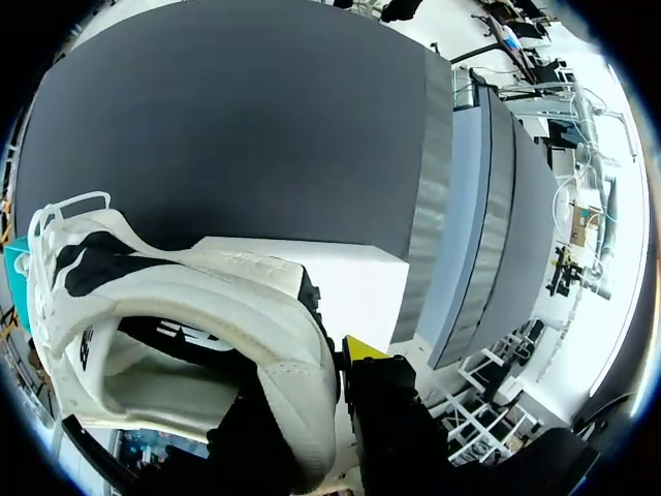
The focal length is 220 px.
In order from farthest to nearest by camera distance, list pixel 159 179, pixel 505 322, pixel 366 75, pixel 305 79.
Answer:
pixel 505 322 > pixel 366 75 > pixel 305 79 > pixel 159 179

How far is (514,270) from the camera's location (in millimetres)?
852

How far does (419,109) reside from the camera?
1.499ft

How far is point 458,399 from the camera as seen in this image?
2.714 meters

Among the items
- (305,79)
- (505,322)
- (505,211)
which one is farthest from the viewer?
(505,322)

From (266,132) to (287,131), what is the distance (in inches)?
1.65

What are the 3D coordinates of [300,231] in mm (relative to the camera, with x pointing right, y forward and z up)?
(-59, 450, 45)

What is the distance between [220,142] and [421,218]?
1.695ft

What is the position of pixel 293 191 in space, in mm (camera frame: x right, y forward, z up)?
(-70, 424, 124)

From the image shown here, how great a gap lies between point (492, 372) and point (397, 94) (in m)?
3.433

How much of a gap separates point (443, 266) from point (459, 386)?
3492mm

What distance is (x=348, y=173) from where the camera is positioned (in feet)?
1.473

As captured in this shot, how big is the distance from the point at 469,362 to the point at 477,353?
0.194 meters

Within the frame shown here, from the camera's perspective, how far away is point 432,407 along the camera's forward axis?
2.567 metres

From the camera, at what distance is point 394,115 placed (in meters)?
0.442

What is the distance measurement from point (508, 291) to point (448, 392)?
294.0 cm

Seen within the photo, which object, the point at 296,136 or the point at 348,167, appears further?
the point at 348,167

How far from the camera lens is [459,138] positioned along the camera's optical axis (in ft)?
2.405

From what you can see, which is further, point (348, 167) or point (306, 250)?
point (348, 167)

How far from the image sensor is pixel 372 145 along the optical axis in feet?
1.468

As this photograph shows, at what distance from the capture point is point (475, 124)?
635 millimetres

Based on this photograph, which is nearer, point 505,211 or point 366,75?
point 366,75

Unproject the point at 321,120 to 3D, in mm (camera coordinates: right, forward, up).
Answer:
(-14, 399, 280)
